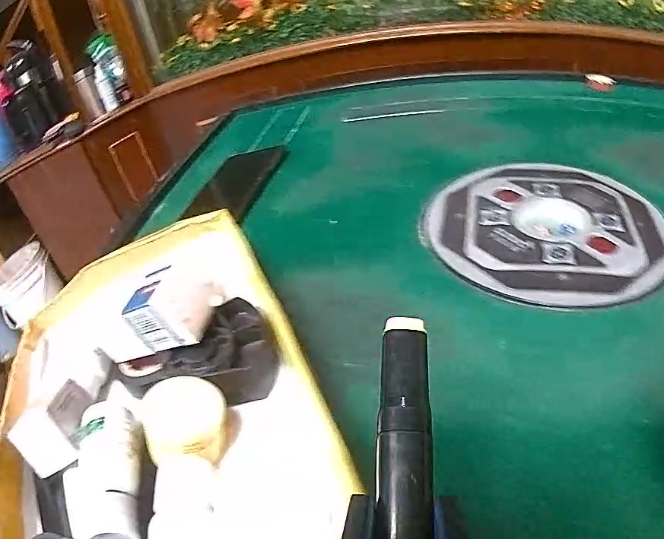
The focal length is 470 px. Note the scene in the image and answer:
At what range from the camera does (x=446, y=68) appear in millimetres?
1196

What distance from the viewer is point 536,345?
0.230 m

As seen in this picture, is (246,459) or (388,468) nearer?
(388,468)

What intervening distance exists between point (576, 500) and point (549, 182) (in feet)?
0.910

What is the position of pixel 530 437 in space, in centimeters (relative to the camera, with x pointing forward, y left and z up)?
(18.8, -9.0, -7.4)

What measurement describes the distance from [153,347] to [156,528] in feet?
0.361

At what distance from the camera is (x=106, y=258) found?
0.322 m

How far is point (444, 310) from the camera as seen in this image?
0.266 meters

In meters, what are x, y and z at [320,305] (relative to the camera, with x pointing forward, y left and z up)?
(0.294, 0.007, -0.023)

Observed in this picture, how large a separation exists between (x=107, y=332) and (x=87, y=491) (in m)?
0.094

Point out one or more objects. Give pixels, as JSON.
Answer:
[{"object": "yellow-walled box", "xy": [301, 350]}]

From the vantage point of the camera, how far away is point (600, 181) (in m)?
0.350

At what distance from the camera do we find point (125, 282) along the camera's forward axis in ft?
1.057

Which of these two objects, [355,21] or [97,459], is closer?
[97,459]

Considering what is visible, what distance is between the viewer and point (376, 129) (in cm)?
51.8

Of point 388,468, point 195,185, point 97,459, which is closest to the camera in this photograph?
point 388,468

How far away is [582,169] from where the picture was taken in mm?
371

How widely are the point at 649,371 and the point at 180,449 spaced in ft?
0.779
